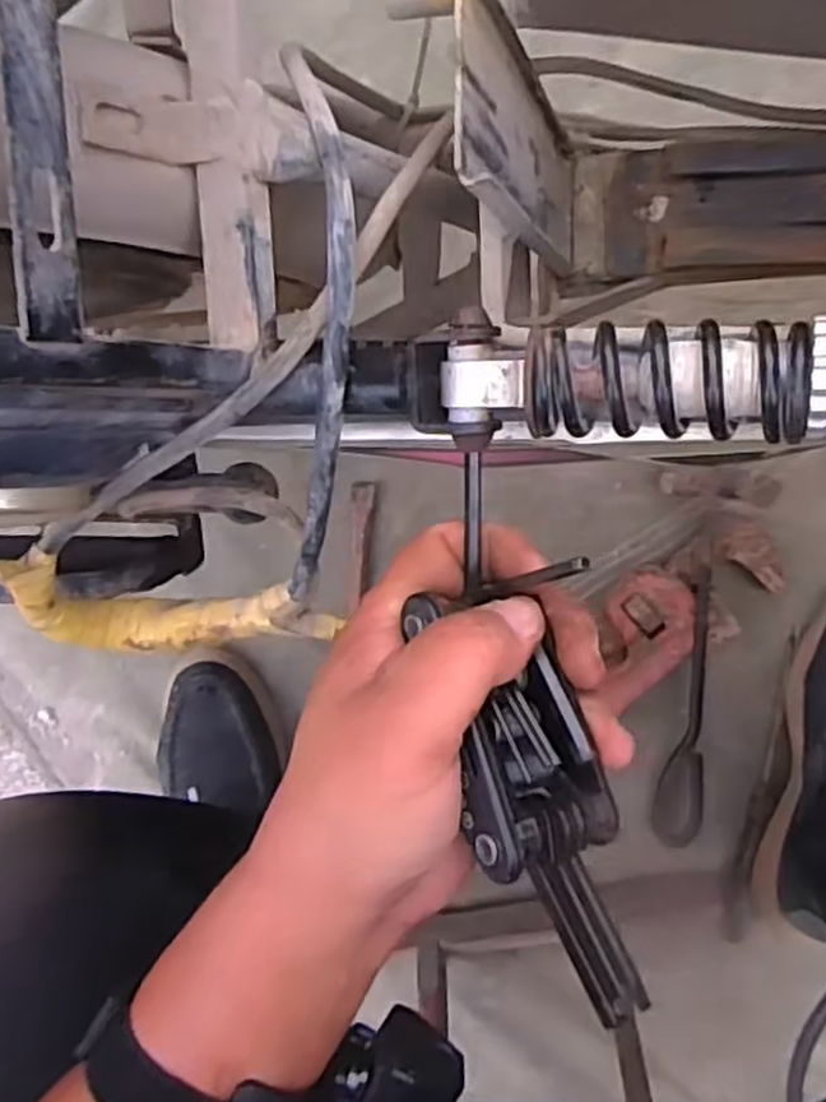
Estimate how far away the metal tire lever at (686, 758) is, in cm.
69.1
